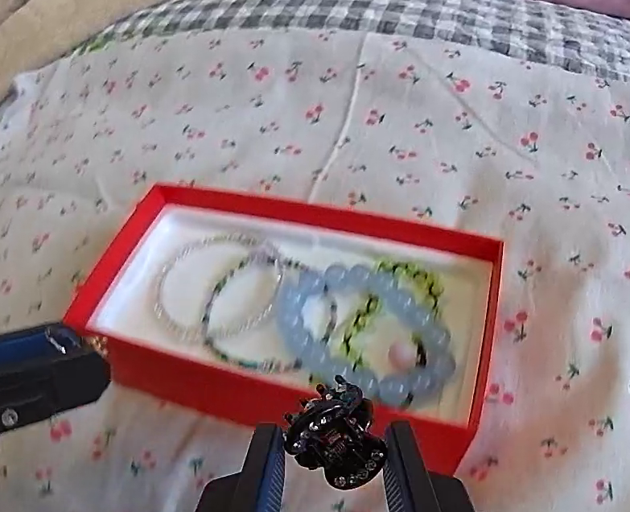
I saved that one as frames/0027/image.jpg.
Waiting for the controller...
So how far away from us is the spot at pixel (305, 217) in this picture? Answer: From where the picture was taken, the spot at pixel (305, 217) is about 23.4 cm away.
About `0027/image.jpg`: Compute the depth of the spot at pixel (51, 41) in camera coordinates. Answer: The spot at pixel (51, 41) lies at roughly 47.7 cm from the camera.
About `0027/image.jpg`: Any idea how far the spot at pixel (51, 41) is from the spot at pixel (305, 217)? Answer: The straight-line distance between the spot at pixel (51, 41) and the spot at pixel (305, 217) is 45.1 cm.
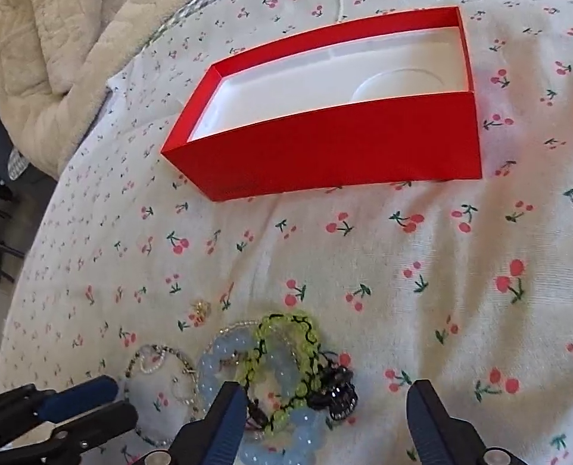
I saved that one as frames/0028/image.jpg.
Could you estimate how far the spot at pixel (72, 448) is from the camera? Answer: Measured from the camera, the spot at pixel (72, 448) is 14.0 cm away.
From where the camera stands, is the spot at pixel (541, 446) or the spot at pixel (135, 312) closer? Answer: Between the spot at pixel (541, 446) and the spot at pixel (135, 312), the one more in the foreground is the spot at pixel (541, 446).
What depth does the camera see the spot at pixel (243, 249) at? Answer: By my estimate, the spot at pixel (243, 249) is 21.5 cm from the camera.
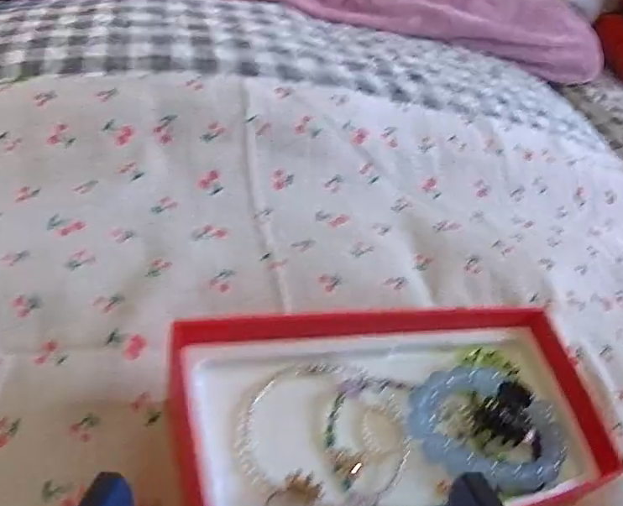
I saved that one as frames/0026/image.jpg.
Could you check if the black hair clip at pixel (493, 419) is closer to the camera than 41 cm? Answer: Yes.
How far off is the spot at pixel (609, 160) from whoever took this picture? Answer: The spot at pixel (609, 160) sits 46.1 cm from the camera.
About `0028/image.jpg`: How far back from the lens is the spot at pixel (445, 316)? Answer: The distance from the camera to the spot at pixel (445, 316) is 13.9 cm.
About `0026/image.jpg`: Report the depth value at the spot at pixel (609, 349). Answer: From the lens, the spot at pixel (609, 349) is about 30.0 cm away.
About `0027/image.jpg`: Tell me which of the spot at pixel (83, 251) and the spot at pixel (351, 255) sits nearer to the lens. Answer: Out of the spot at pixel (83, 251) and the spot at pixel (351, 255), closest to the camera is the spot at pixel (351, 255).
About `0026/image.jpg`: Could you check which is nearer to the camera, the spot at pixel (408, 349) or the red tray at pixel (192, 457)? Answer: Looking at the spot at pixel (408, 349) and the red tray at pixel (192, 457), the camera sits closer to the red tray at pixel (192, 457).
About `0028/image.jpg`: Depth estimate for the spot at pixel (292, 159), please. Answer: Relative to the camera, the spot at pixel (292, 159) sits at a depth of 19.4 cm.
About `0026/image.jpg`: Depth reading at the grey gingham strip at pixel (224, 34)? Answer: The distance between the lens and the grey gingham strip at pixel (224, 34) is 38.4 cm.
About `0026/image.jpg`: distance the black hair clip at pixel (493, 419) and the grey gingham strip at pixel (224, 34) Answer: The vector from the black hair clip at pixel (493, 419) to the grey gingham strip at pixel (224, 34) has a length of 34.0 cm.
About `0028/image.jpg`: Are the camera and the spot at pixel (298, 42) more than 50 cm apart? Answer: No.
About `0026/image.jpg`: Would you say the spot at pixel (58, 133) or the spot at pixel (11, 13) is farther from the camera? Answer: Between the spot at pixel (58, 133) and the spot at pixel (11, 13), the one lying at greater depth is the spot at pixel (11, 13).
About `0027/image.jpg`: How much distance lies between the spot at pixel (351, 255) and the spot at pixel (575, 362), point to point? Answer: Between the spot at pixel (351, 255) and the spot at pixel (575, 362), the distance is 12.0 cm.
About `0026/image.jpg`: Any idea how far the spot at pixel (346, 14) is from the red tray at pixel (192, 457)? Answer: Taking depth into account, the spot at pixel (346, 14) and the red tray at pixel (192, 457) are 52.1 cm apart.
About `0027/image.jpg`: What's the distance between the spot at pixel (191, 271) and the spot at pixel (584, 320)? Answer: Measured point to point, the spot at pixel (191, 271) and the spot at pixel (584, 320) are 19.7 cm apart.
